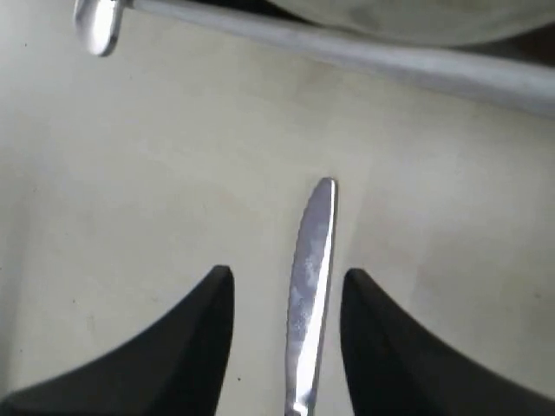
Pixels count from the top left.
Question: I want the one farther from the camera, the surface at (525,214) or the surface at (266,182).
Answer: The surface at (266,182)

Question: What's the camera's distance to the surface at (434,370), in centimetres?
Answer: 6.8 cm

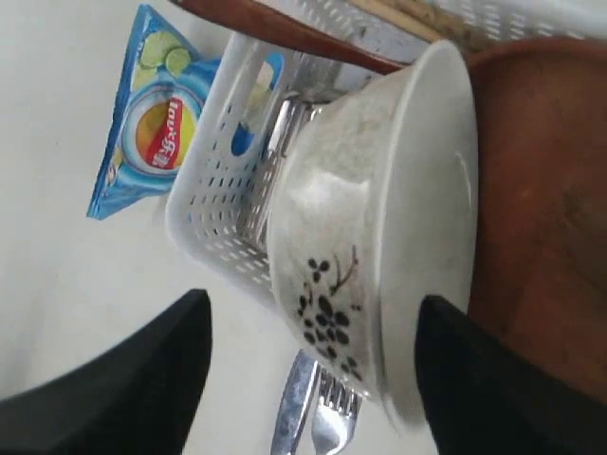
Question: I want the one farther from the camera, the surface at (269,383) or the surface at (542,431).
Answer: The surface at (269,383)

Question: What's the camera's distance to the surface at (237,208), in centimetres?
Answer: 25.0 cm

